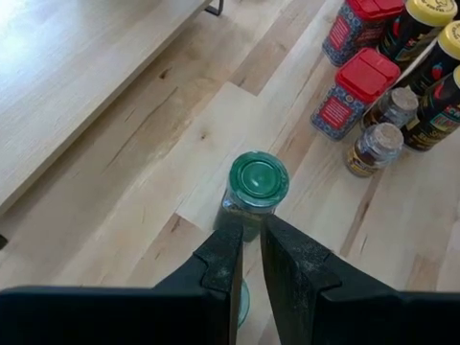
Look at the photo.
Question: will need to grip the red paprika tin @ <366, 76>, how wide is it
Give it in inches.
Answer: About 1.7 in

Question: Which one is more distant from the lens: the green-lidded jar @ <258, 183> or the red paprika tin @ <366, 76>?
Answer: The red paprika tin

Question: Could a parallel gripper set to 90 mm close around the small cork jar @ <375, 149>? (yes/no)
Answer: Yes

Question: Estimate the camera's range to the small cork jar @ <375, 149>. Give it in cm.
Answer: About 31.4 cm

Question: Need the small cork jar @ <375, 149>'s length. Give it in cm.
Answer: About 6.5 cm

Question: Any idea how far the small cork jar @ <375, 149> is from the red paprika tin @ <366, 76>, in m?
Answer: About 0.075 m

